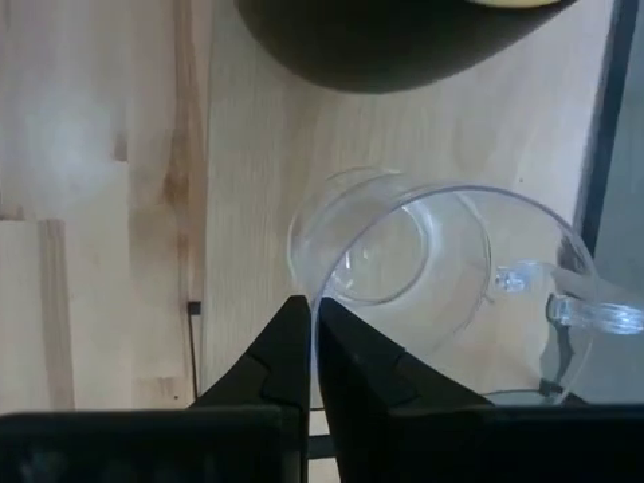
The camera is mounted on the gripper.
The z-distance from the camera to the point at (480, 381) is 25.6 cm.
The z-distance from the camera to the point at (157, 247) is 32.2 cm.
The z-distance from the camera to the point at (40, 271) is 29.8 cm.
